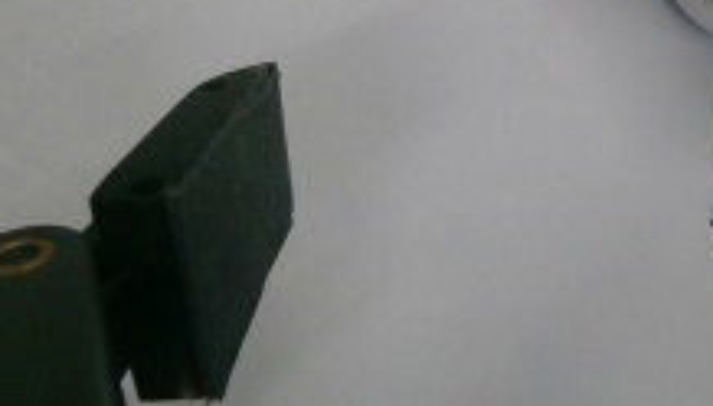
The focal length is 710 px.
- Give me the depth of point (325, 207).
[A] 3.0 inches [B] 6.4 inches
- B
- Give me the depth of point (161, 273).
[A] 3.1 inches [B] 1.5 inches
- A
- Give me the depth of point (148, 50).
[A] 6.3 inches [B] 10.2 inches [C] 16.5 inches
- A
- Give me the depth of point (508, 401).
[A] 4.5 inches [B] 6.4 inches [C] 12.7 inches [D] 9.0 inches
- B
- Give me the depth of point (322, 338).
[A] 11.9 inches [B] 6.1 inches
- B
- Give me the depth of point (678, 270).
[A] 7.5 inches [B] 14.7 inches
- A
